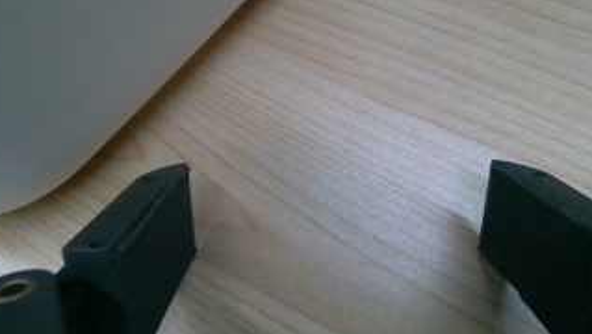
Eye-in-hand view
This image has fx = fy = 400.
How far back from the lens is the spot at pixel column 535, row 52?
Its depth is about 14.1 centimetres.
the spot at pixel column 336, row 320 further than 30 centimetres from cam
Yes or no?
no
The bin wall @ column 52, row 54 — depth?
About 9.8 centimetres.
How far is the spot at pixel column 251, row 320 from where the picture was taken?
The depth is 11.1 centimetres.
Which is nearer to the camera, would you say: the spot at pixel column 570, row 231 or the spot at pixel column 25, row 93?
The spot at pixel column 570, row 231 is nearer the lens.
